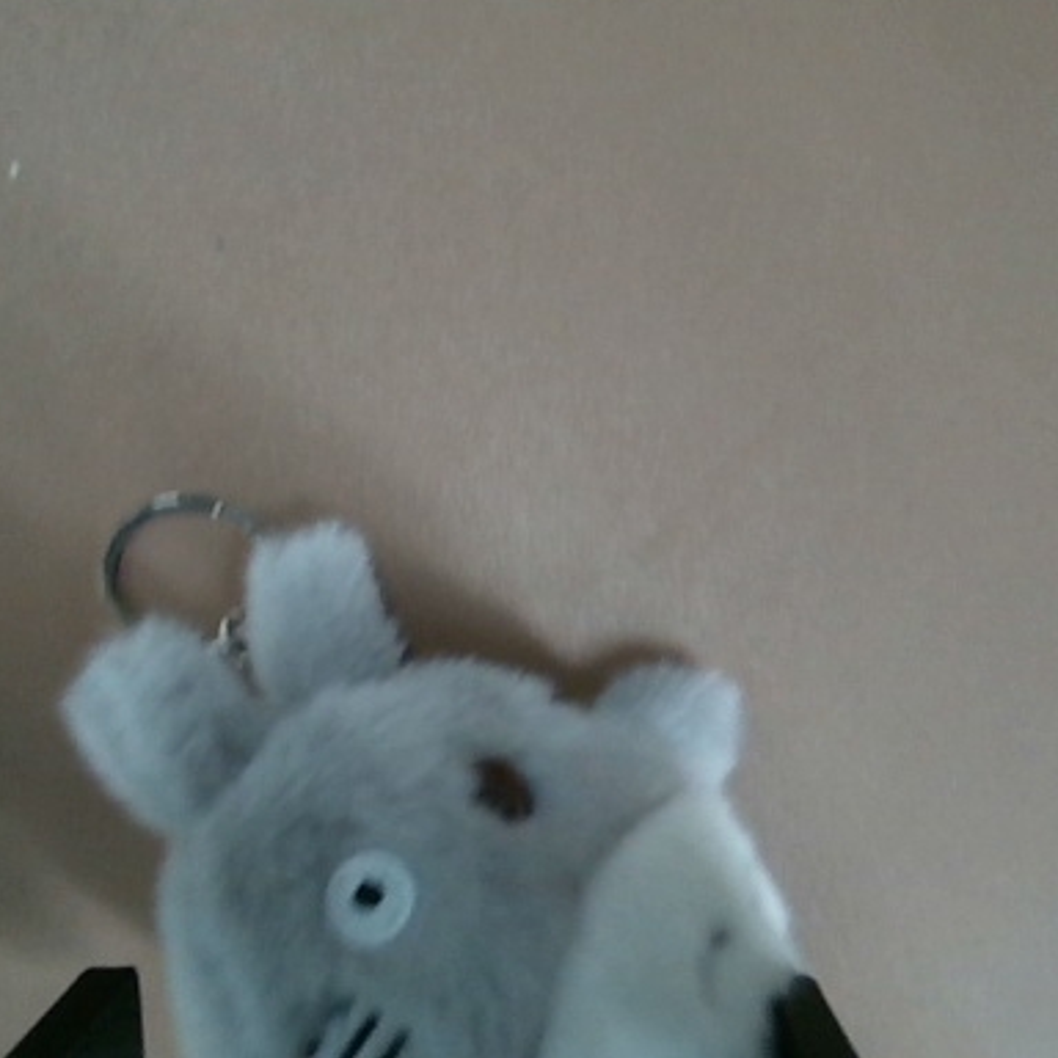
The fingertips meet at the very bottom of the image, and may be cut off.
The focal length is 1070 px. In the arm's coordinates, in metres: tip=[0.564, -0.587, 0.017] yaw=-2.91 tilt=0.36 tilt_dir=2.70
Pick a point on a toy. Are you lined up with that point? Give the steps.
Toy: at (453, 979)
Where the gripper would land: (448, 1035)
Gap right in the picture ≈ -0.004 m
Gap up in the picture ≈ 0.028 m
Picture right, in the arm's axes = (cos(yaw), sin(yaw)) = (cos(-2.91), sin(-2.91)) = (-0.973, -0.230)
Picture up, in the arm's axes = (-sin(yaw), cos(yaw)) = (0.230, -0.973)
Move = gap right * picture right + gap up * picture up = -0.004 * (-0.973, -0.230) + 0.028 * (0.230, -0.973) = (0.010, -0.026) m
New position = tip + move = (0.564, -0.587) + (0.010, -0.026) = (0.574, -0.613) m
Distance to move = sqrt(0.010^2 + (-0.026)^2) = 0.028 m
Lined up (within 0.02 m)? 0.028 >= 0.02, so no
